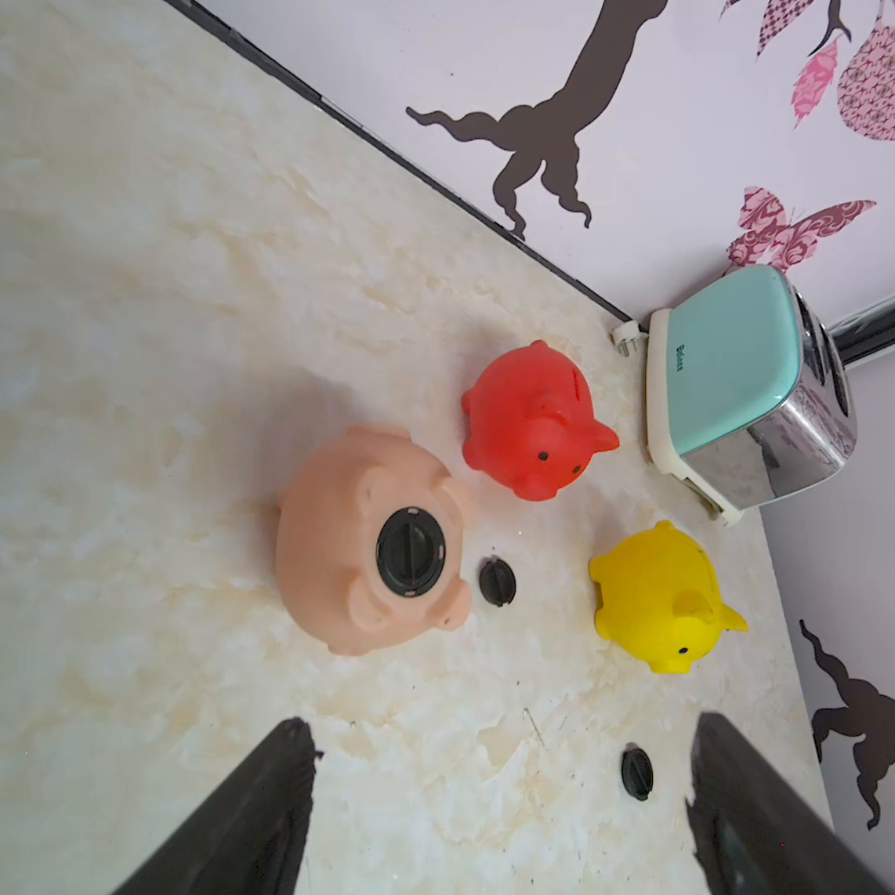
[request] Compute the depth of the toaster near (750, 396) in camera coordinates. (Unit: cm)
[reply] approximately 57.2 cm
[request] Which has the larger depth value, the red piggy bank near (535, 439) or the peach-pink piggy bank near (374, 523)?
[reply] the red piggy bank
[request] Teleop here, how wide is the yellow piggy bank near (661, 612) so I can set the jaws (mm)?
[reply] approximately 113 mm
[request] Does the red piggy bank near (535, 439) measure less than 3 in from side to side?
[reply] no
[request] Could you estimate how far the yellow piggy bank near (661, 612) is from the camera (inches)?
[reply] approximately 17.3 in
